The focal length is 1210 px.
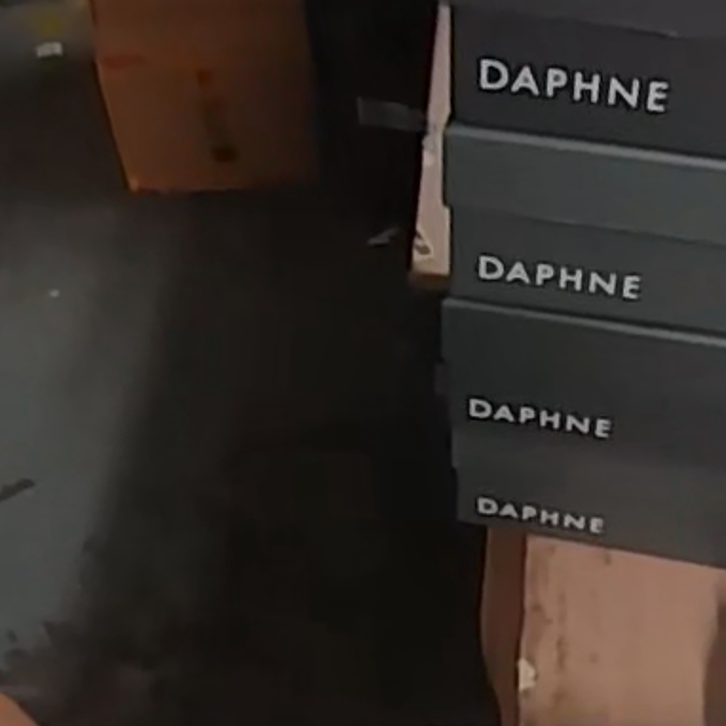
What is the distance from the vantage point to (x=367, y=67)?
168.5cm

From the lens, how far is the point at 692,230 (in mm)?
505

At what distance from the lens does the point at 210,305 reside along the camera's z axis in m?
1.66

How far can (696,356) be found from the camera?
0.55 meters

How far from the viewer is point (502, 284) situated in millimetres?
554

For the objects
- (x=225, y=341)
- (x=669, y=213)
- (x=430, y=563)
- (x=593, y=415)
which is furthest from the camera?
(x=225, y=341)

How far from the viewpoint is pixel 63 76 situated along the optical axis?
2.07 m

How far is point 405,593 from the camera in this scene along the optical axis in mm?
1409

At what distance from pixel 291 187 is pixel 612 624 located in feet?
4.13

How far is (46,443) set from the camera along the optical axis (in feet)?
5.35

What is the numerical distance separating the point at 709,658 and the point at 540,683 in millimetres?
97

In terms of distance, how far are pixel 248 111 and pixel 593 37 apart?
1325mm

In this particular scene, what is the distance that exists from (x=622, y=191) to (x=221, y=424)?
1.13 m

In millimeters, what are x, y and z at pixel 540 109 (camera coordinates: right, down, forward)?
(71, -100, 484)

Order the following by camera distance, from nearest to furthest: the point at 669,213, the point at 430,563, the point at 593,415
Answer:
the point at 669,213 < the point at 593,415 < the point at 430,563

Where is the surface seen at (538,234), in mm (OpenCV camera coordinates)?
(77, -55, 525)

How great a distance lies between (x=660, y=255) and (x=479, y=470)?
0.19m

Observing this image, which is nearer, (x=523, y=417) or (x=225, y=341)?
(x=523, y=417)

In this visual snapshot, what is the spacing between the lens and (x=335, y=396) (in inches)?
60.87

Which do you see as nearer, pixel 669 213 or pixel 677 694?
pixel 669 213

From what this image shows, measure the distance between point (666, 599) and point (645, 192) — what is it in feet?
0.88

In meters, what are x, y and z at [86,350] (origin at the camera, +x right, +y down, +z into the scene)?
(-0.369, -0.013, 1.690)

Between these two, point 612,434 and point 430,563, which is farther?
point 430,563
